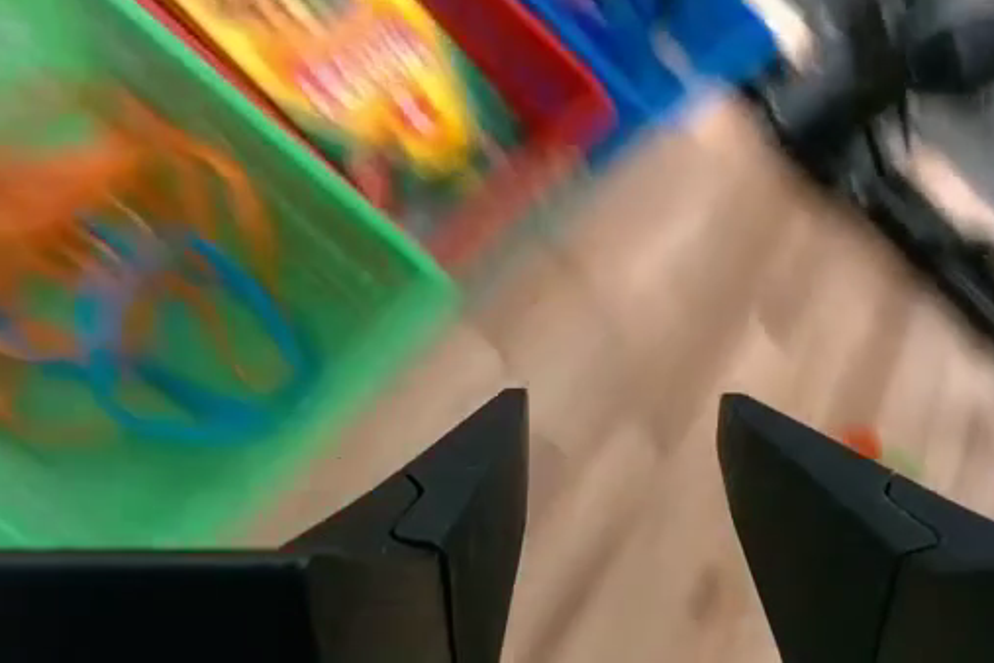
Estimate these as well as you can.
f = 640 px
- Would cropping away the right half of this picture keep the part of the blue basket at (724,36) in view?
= no
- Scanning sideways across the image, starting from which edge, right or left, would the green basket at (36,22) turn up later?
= right
